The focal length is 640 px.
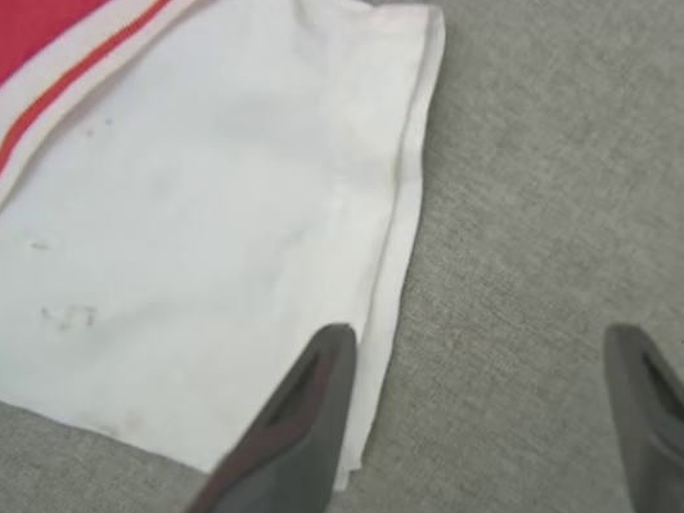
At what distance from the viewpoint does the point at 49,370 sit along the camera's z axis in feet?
0.599

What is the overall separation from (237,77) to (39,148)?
0.187 feet

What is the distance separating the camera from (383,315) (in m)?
0.168

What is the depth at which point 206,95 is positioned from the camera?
0.587ft

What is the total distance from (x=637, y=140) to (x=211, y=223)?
11.8 cm

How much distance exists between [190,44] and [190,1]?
1.1 centimetres

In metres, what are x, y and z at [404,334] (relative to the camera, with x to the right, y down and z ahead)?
(0.017, 0.021, 0.169)

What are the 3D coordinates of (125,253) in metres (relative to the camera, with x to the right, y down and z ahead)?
(-0.055, 0.000, 0.180)

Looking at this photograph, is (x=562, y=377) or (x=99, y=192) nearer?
(x=562, y=377)

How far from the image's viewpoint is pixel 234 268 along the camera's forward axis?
17.4cm

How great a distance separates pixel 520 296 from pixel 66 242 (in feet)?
0.399

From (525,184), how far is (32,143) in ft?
0.429

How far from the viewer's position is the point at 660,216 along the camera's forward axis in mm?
164

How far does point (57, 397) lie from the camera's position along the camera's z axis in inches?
7.16

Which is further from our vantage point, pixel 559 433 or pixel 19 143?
pixel 19 143

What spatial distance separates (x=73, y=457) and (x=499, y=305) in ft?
0.396

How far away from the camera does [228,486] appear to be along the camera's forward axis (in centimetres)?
7.6

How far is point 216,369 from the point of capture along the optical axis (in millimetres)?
173

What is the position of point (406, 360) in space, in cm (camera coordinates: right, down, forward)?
(1.7, 2.8, 16.8)

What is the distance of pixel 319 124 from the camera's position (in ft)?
0.565
